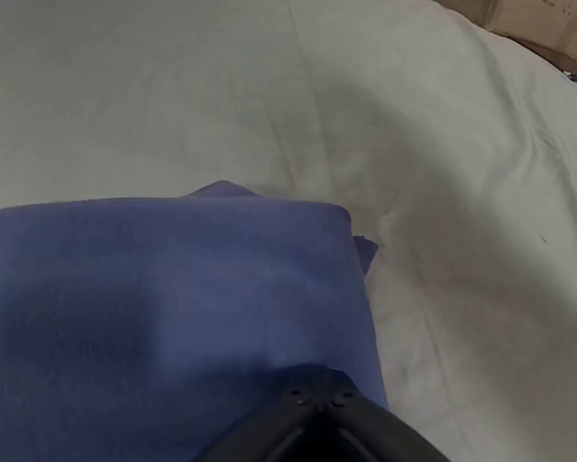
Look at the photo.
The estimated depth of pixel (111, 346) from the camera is 10.7 centimeters.
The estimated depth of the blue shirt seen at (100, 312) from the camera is 11.1 centimeters.
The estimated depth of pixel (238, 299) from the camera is 12.1 centimeters.
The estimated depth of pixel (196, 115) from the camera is 20.8 centimeters.
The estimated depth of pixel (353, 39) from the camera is 32.0 centimeters.
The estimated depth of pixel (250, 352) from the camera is 11.3 centimeters.
